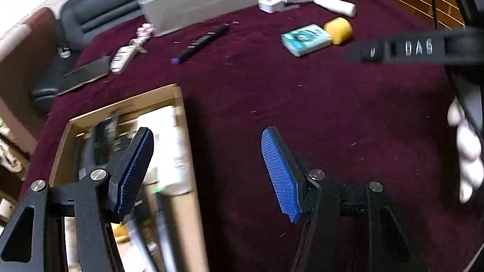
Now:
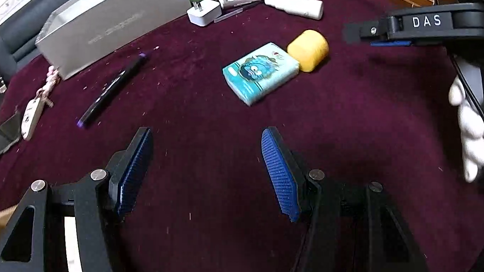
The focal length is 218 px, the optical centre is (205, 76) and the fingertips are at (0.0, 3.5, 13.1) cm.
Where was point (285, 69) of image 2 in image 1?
[322, 38]
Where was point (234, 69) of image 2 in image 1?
[289, 35]
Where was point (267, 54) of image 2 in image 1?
[312, 30]
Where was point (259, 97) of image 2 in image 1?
[304, 52]
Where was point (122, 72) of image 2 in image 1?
[211, 33]
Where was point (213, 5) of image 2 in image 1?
out of view
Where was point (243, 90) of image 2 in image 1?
[294, 45]
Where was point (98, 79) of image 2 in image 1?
[188, 37]
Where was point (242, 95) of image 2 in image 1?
[293, 48]
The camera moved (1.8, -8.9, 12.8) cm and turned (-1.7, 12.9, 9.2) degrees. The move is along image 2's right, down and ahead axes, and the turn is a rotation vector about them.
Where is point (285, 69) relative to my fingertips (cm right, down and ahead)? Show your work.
Same point in image 1: (322, 38)
Lens distortion: too large to triangulate
Estimated depth ≈ 22.5 cm
Right of the camera ≈ 8.7 cm
Down from the camera ≈ -0.8 cm
Offset = (right, down, depth) − fingertips = (8.7, -0.8, 22.5) − (0.0, 3.5, 13.1) = (8.7, -4.3, 9.4) cm
If I closed now, would that point be between the fingertips? no
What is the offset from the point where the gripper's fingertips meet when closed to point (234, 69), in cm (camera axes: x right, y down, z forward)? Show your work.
Same point in image 1: (289, 35)
Lens distortion: too large to triangulate
Estimated depth ≈ 24.6 cm
Right of the camera = (x − centre x) × depth ÷ focal length = (234 − 205) × 24.6 ÷ 218 = 3.3 cm
Down from the camera = (y − centre y) × depth ÷ focal length = (69 − 76) × 24.6 ÷ 218 = -0.8 cm
Offset = (right, down, depth) − fingertips = (3.3, -0.8, 24.6) − (0.0, 3.5, 13.1) = (3.3, -4.3, 11.5) cm
If I closed now, would that point be between the fingertips? no
